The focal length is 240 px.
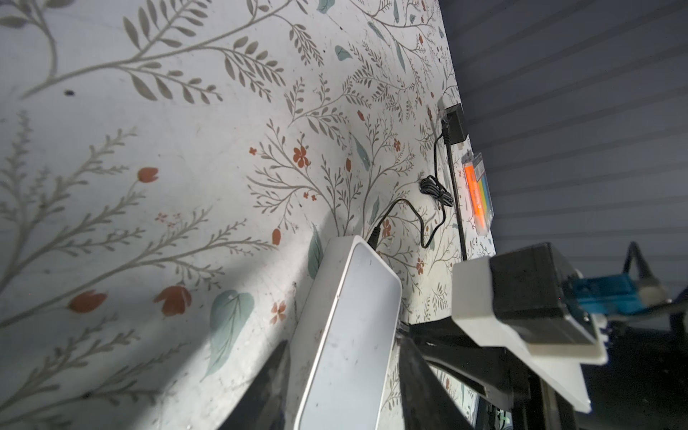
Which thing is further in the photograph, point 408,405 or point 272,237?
point 272,237

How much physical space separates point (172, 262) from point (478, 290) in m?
0.134

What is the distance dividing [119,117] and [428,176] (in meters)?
0.289

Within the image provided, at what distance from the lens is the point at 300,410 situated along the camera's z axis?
109mm

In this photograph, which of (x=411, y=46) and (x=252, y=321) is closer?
(x=252, y=321)

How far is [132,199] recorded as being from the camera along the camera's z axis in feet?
0.294

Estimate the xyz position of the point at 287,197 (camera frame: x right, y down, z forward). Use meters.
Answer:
(-0.033, -0.010, 0.143)

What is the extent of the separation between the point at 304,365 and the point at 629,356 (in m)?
0.176

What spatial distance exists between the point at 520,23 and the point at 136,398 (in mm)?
654

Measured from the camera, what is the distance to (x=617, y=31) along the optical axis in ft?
1.256

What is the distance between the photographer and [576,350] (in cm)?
10.0

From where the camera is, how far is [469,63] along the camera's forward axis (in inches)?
19.82

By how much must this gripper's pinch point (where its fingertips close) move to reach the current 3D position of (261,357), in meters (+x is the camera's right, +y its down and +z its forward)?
(-0.041, 0.015, 0.026)

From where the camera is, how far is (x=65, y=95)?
80 millimetres

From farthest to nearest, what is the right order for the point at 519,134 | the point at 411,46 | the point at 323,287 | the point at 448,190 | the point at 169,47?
the point at 519,134 → the point at 448,190 → the point at 411,46 → the point at 323,287 → the point at 169,47

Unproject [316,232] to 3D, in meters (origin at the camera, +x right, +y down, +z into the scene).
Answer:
(-0.018, 0.011, 0.157)

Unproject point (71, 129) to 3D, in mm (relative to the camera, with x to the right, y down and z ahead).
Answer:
(-90, -26, 80)

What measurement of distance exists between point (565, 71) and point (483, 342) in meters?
0.542

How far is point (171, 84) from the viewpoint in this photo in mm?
103

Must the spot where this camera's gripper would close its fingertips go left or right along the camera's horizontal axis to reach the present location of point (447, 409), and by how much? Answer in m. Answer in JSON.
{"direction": "right", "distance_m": 0.028}

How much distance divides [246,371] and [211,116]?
11.4 cm

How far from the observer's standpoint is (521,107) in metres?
0.485

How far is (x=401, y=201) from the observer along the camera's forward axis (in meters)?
0.253

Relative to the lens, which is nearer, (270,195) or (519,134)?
(270,195)

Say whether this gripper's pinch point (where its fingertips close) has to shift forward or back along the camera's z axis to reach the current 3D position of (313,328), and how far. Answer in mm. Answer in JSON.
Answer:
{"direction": "forward", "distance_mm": 35}

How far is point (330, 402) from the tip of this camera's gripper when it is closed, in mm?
48

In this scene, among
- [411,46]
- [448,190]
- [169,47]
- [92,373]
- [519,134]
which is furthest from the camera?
[519,134]
